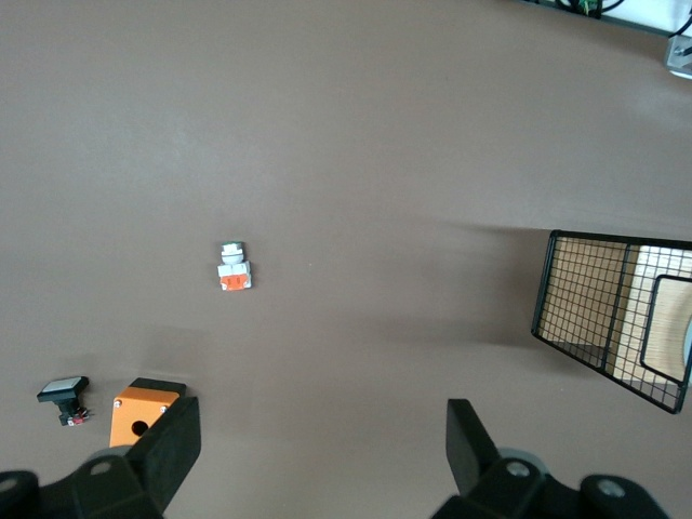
1. Depth of the point at [547, 351] from the viewer? Tell me briefly.
Around 0.626 meters.
2. how far away is the point at [371, 118] from the camera in this shot
Answer in a sentence.
It's 0.562 meters away.
3. I'm wondering how far the point at [547, 351] is from the point at [49, 357]. Tell me briefly.
Straight line: 0.714 meters.
4. Please report the distance between the lens and the point at [148, 342]. Answer in a sentence.
The point at [148, 342] sits about 0.581 meters away.
5. What distance separates the point at [631, 195] from the camera? Answer in a sentence.
The depth is 0.602 meters.
6. please estimate depth for the point at [225, 181]
Answer in a sentence.
It's about 0.559 meters away.
